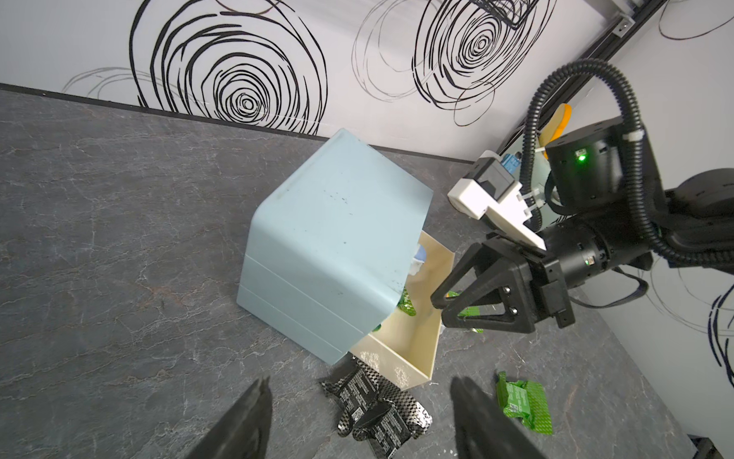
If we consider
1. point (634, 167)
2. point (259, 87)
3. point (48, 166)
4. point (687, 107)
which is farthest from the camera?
point (687, 107)

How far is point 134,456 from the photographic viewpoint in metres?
0.22

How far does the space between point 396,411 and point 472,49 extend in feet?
2.20

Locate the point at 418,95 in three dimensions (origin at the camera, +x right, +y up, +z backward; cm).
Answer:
(12.0, 29.2, -65.4)

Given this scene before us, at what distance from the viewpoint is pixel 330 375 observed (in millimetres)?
324

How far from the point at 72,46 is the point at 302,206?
1.427ft

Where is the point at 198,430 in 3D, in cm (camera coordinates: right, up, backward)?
(-15.4, -17.2, -24.9)

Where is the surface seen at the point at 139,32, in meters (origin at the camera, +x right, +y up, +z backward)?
(-0.324, 0.263, -0.391)

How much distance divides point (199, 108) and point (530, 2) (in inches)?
25.85

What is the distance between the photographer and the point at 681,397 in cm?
57.8

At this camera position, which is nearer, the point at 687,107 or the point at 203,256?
the point at 203,256

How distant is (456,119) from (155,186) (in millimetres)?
687

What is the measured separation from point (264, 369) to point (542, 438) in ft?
1.32

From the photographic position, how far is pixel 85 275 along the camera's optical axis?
0.911 ft

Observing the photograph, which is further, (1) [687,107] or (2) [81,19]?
(1) [687,107]

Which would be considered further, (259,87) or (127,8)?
(259,87)

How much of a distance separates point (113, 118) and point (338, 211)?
39.5 centimetres

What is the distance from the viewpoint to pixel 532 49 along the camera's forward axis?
2.202ft

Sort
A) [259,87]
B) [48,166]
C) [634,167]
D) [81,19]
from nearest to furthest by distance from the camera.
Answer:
[634,167]
[48,166]
[81,19]
[259,87]

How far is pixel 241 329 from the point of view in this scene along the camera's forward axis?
0.31m

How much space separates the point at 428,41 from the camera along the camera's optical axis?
56.9 cm

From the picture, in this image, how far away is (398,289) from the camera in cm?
22.4

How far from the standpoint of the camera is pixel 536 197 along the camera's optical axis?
26.1cm
